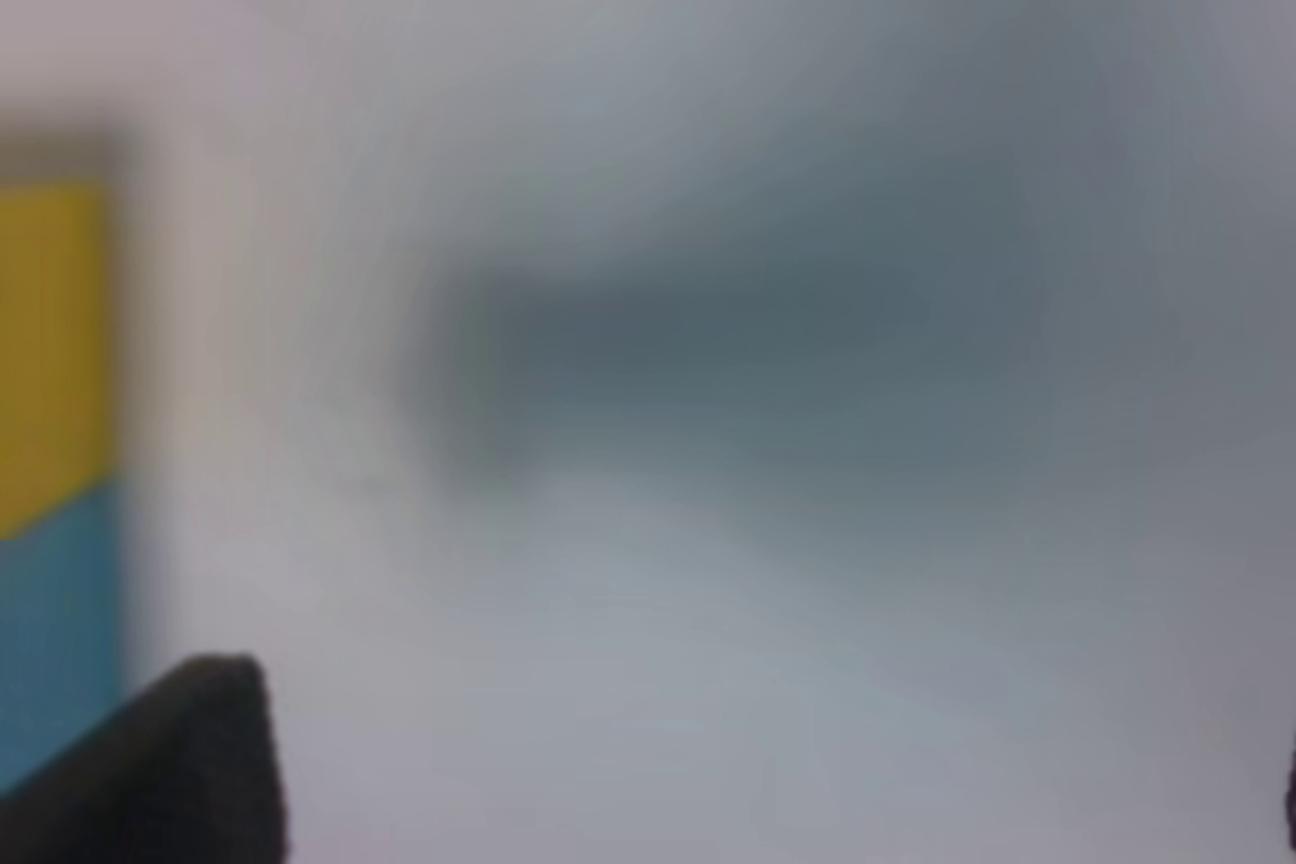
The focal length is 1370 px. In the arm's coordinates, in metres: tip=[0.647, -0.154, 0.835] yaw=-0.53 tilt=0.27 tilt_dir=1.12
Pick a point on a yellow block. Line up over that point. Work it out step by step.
Yellow block: at (57, 439)
Spot straight below the gripper: (735, 507)
Error right in the image ≈ -0.090 m
Error up in the image ≈ 0.010 m
Image right, in the arm's axes = (cos(yaw), sin(yaw)) = (cos(-0.53), sin(-0.53)) = (0.863, -0.506)
Image up, in the arm's axes = (-sin(yaw), cos(yaw)) = (0.506, 0.863)
Move = error right × image right + error up × image up = -0.090 × (0.863, -0.506) + 0.010 × (0.506, 0.863) = (-0.073, 0.054) m
Target = tip + move = (0.647, -0.154) + (-0.073, 0.054) = (0.574, -0.100) m
Distance to move = √((-0.073)² + 0.054²) = 0.091 m
Lined up to begin with (within 0.02 m)? 0.091 ≥ 0.02, so no
